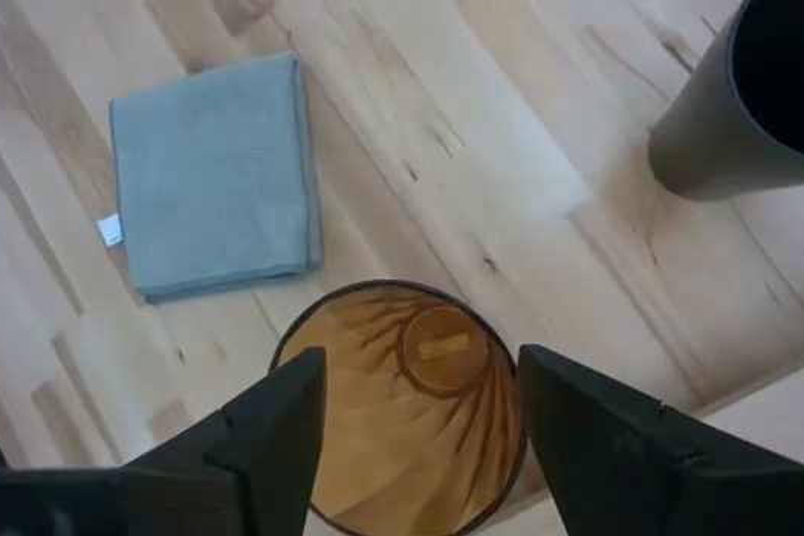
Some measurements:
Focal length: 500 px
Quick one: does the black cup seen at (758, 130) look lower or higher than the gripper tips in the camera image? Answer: Higher
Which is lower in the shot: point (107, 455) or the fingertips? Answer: Point (107, 455)
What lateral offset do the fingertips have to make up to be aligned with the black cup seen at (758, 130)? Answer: Right by 114 mm
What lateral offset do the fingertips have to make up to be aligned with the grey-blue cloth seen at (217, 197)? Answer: Left by 119 mm
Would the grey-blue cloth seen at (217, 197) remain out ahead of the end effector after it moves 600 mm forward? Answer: No
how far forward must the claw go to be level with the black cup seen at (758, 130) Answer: 70 mm
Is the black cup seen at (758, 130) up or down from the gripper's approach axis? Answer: Up
